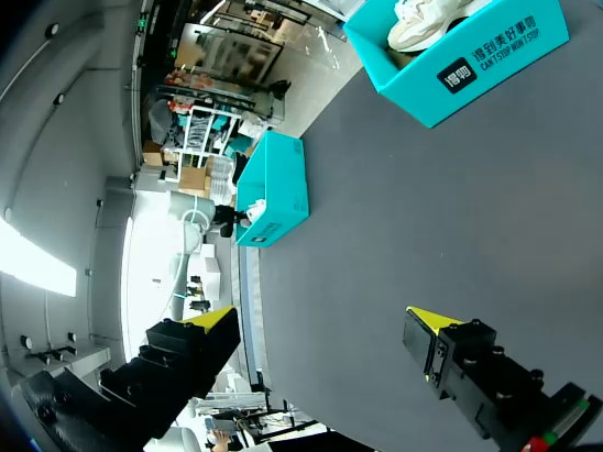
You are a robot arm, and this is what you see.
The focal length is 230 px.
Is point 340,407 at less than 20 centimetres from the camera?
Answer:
no
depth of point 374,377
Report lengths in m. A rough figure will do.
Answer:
Point 374,377 sits about 0.39 metres away.
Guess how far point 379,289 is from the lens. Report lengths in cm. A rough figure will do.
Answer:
The depth is 43 centimetres.
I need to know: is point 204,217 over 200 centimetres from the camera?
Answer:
no
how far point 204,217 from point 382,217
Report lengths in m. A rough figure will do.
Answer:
Estimated: 0.60 metres.
